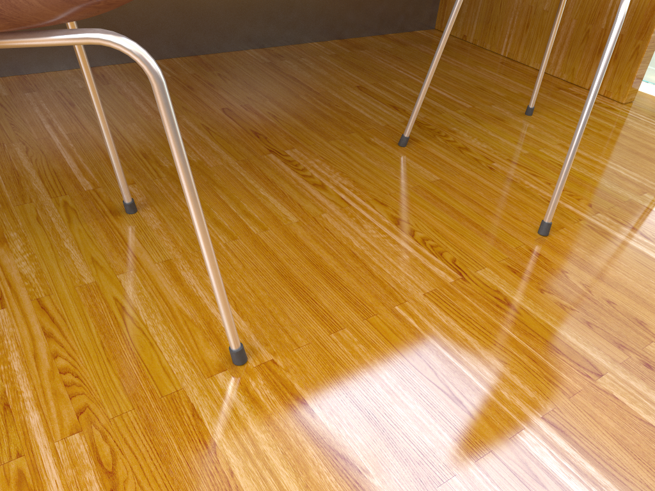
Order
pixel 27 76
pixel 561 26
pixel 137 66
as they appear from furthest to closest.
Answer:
pixel 561 26 > pixel 137 66 > pixel 27 76

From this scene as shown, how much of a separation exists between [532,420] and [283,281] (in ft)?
1.17

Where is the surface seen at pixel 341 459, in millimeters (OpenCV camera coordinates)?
(14, 214, 565)

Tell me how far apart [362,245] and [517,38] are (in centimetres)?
116

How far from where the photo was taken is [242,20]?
5.06 feet

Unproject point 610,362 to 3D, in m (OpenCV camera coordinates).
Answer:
(0.35, 0.15, 0.71)

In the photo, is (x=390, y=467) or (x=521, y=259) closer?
(x=390, y=467)

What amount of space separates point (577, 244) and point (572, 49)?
89 cm

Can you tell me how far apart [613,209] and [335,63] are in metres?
0.85

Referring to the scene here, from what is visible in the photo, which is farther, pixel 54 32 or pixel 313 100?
pixel 313 100

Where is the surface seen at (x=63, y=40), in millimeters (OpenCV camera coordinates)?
(-203, -158, 436)

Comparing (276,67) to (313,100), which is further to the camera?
(276,67)

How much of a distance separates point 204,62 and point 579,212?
0.99 meters

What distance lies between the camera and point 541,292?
2.67 ft

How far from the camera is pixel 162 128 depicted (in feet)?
3.74

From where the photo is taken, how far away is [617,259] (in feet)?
2.95

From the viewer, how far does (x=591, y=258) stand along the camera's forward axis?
0.89 meters

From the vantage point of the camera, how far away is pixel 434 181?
3.46 ft

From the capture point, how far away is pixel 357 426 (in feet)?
1.97

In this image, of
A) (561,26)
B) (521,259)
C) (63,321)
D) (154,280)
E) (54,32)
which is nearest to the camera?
(54,32)

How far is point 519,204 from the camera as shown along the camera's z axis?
3.33 ft

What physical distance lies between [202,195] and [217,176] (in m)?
0.07

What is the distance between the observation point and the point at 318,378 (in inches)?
25.5
